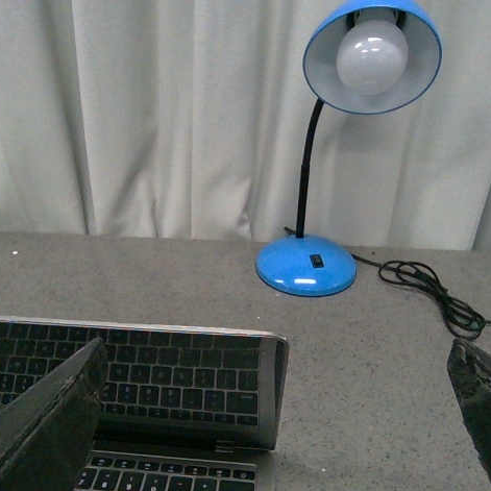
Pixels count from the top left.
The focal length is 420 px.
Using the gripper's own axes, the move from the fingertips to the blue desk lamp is 105 mm to the right, 43 mm up and 307 mm forward.
